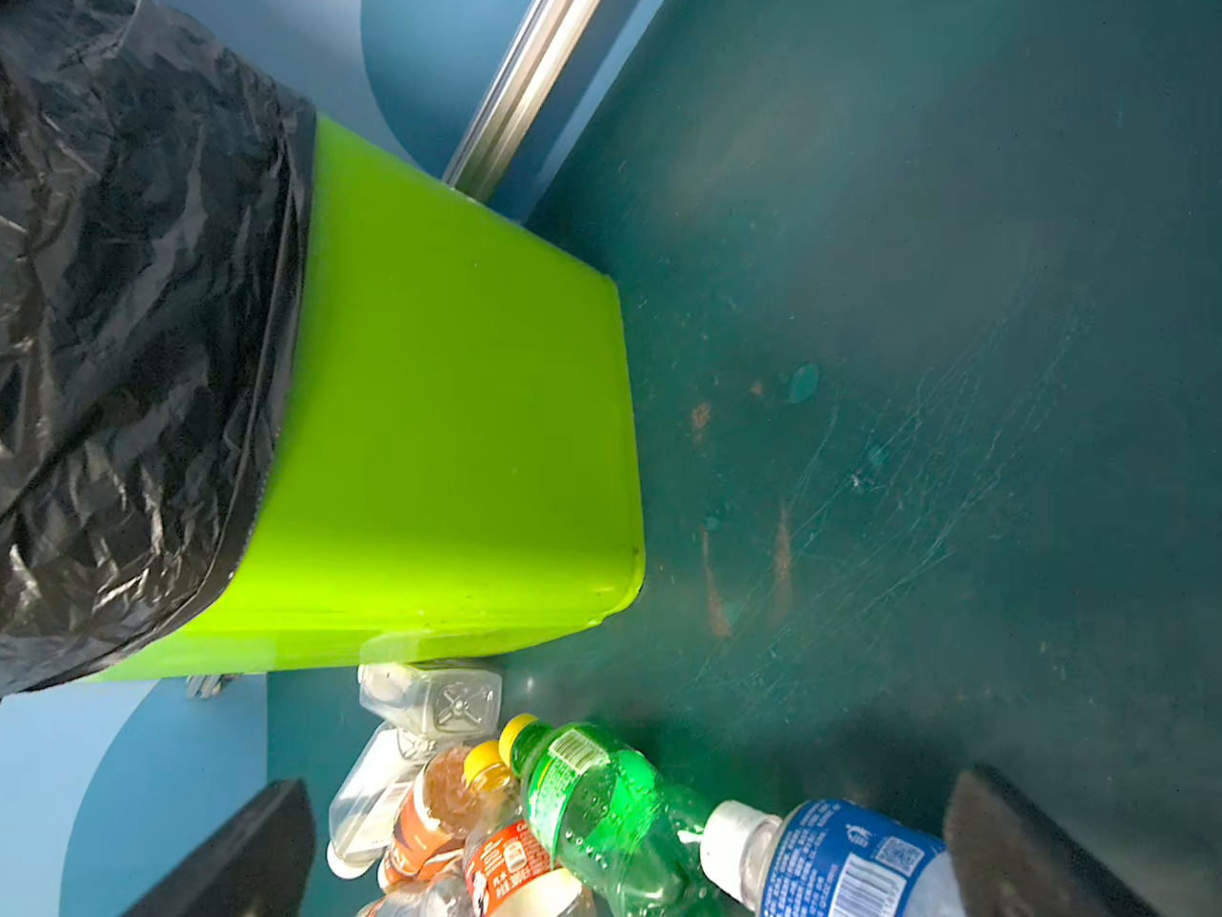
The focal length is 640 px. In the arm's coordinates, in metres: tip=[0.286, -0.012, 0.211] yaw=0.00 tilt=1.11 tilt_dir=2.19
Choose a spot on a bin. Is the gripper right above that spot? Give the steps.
Bin: at (447, 533)
Spot straight below the gripper: (1057, 736)
Error right in the image ≈ -0.199 m
Error up in the image ≈ 0.082 m
Image right, in the arm's axes = (cos(yaw), sin(yaw)) = (cos(0.00), sin(0.00)) = (1.000, 0.000)
Image up, in the arm's axes = (-sin(yaw), cos(yaw)) = (0.000, 1.000)
Move = error right · image right + error up · image up = -0.199 · (1.000, 0.000) + 0.082 · (0.000, 1.000) = (-0.199, 0.082) m
Goal = tip + move = (0.286, -0.012) + (-0.199, 0.082) = (0.087, 0.070) m
Distance to move = √((-0.199)² + 0.082²) = 0.215 m
Lined up (within 0.02 m)? 0.215 ≥ 0.02, so no
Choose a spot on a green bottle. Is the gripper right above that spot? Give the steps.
Green bottle: at (620, 825)
Spot straight below the gripper: (1057, 736)
Error right in the image ≈ -0.169 m
Error up in the image ≈ -0.039 m
Image right, in the arm's axes = (cos(yaw), sin(yaw)) = (cos(0.00), sin(0.00)) = (1.000, 0.000)
Image up, in the arm's axes = (-sin(yaw), cos(yaw)) = (0.000, 1.000)
Move = error right · image right + error up · image up = -0.169 · (1.000, 0.000) + (-0.039) · (0.000, 1.000) = (-0.169, -0.039) m
Goal = tip + move = (0.286, -0.012) + (-0.169, -0.039) = (0.117, -0.051) m
Distance to move = √((-0.169)² + (-0.039)²) = 0.173 m
Lined up (within 0.02 m)? 0.173 ≥ 0.02, so no
